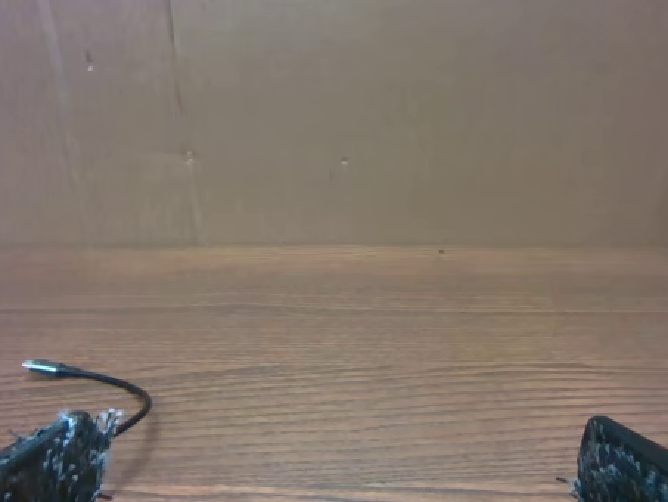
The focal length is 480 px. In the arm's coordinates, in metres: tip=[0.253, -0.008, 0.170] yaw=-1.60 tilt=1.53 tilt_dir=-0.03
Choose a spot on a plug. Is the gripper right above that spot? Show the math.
Plug: pixel (43, 366)
Where the gripper would land: below the image
Offset right in the image ≈ -0.255 m
Offset up in the image ≈ 0.245 m
Image right, in the arm's axes = (cos(yaw), sin(yaw)) = (cos(-1.60), sin(-1.60)) = (-0.029, -1.000)
Image up, in the arm's axes = (-sin(yaw), cos(yaw)) = (1.000, -0.029)
Move = offset right · image right + offset up · image up = -0.255 · (-0.029, -1.000) + 0.245 · (1.000, -0.029) = (0.252, 0.248) m
Goal = tip + move = (0.253, -0.008) + (0.252, 0.248) = (0.505, 0.240) m
Distance to move = √(0.252² + 0.248²) = 0.354 m
Lined up (within 0.02 m)? 0.354 ≥ 0.02, so no
